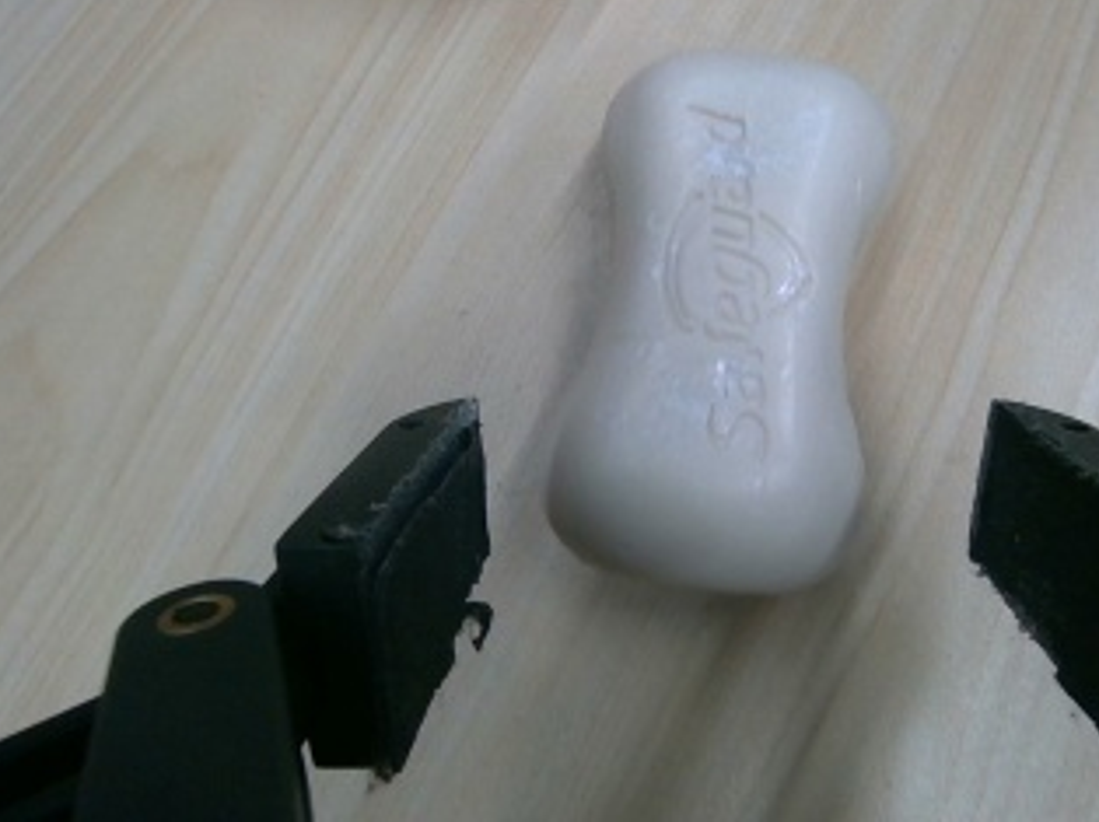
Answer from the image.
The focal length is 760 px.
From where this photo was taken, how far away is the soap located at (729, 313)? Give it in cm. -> roughly 11 cm
